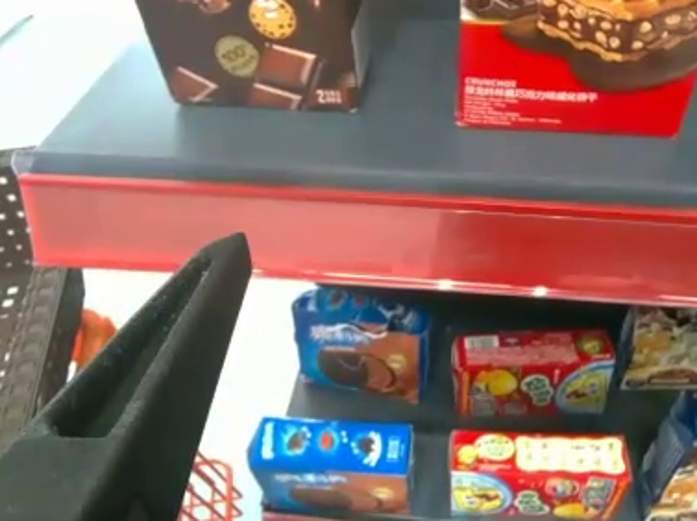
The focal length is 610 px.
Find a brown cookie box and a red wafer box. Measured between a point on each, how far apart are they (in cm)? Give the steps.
Brown cookie box: pixel (244, 30), depth ≈ 24.5 cm
Red wafer box: pixel (596, 39), depth ≈ 22.3 cm
Difference in the image plane ≈ 13.8 cm
Depth difference = 24.5 - 22.3 = 2.2 cm
Straight-line distance = √(difference in the image plane² + depth difference²) = √(13.8² + 2.2²) = 14.0 cm
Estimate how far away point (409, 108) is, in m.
0.269
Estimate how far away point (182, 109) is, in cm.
27.0
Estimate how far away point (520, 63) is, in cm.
23.4
